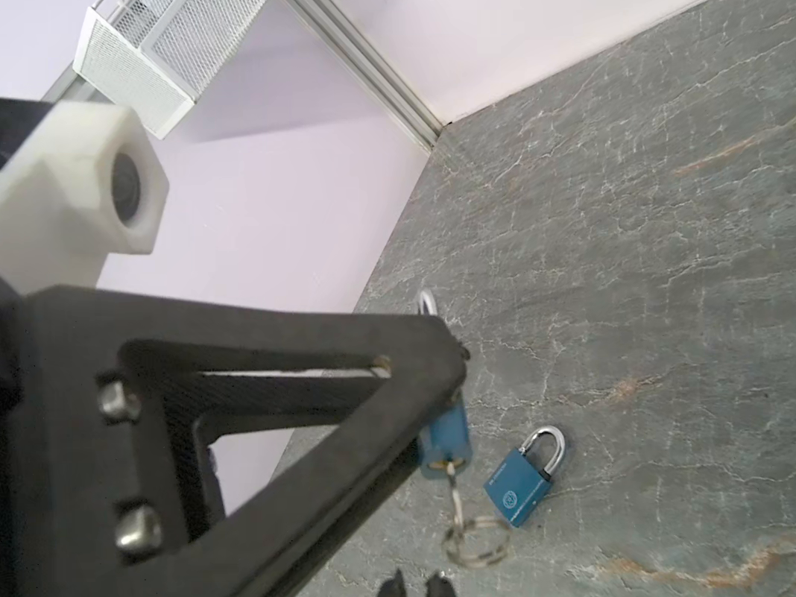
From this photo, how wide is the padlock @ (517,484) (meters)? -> 0.034
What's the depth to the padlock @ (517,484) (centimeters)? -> 32.6
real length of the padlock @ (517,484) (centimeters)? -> 6.3
